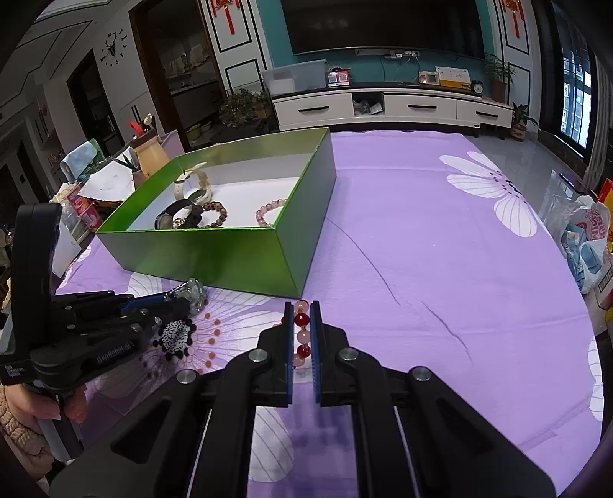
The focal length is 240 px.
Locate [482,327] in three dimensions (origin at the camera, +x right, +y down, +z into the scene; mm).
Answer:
(135, 59, 132)

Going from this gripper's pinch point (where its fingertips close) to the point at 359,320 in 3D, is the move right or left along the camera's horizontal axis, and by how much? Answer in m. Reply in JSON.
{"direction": "right", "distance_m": 0.040}

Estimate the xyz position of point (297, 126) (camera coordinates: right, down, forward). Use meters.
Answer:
(-0.046, -0.966, 1.688)

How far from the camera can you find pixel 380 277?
188 mm

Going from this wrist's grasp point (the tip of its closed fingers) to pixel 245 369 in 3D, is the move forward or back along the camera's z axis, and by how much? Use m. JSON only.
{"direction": "back", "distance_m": 0.064}

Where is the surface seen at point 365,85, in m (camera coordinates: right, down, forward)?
(0.465, -1.220, 1.405)

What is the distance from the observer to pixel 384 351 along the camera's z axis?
0.469 ft

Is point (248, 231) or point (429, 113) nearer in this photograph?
point (248, 231)

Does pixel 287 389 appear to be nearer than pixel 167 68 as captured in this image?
Yes

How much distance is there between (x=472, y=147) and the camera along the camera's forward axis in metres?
0.341

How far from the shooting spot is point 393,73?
4.783 feet

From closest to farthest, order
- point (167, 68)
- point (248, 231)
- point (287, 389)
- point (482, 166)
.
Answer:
1. point (287, 389)
2. point (248, 231)
3. point (482, 166)
4. point (167, 68)

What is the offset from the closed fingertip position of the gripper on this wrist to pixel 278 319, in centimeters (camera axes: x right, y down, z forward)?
(-2.0, 1.8, 4.9)

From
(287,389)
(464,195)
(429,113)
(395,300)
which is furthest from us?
(429,113)

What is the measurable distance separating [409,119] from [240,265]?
1.848 m

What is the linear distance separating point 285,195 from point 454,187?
23.0 centimetres

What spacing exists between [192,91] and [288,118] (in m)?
2.115

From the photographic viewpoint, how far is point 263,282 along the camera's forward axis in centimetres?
18.2

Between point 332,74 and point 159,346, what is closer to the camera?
point 159,346

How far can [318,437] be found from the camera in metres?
0.110

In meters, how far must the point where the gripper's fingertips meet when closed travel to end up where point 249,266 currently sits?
0.062

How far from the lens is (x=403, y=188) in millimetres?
273

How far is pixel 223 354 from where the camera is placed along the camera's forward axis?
0.163 m

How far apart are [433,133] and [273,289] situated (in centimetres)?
47.0

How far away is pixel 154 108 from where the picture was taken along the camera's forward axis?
1907mm

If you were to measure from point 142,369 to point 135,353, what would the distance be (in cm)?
8.3

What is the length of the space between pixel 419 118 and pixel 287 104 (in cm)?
101.7
